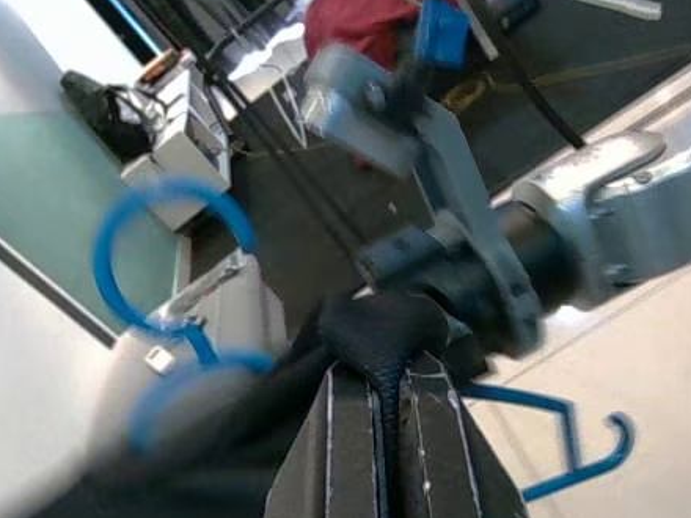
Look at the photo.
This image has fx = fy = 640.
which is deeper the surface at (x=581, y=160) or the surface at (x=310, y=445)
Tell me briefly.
The surface at (x=581, y=160), by depth.
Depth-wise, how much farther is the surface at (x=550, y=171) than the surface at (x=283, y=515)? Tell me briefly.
By about 216 millimeters.
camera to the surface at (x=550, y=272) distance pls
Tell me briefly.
About 273 millimeters.
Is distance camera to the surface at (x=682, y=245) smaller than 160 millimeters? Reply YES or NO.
NO
